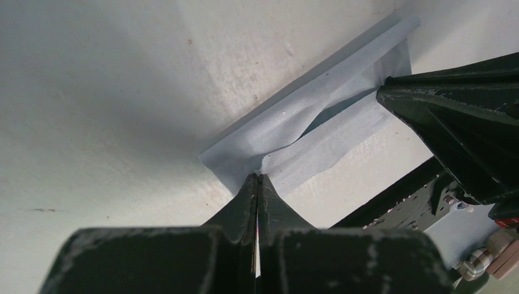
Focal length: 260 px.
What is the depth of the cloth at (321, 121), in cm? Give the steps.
True span ≈ 13.6 cm
Edge pixels: (226, 185), (409, 64)
Apparent span = √((409 - 226)² + (185 - 64)²) = 219 px
Distance from the camera = focal length × true span / apparent span = 260 × 13.6 / 219 = 16.1 cm
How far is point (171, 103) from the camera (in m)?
0.113
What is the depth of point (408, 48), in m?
0.157
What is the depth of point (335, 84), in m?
0.142
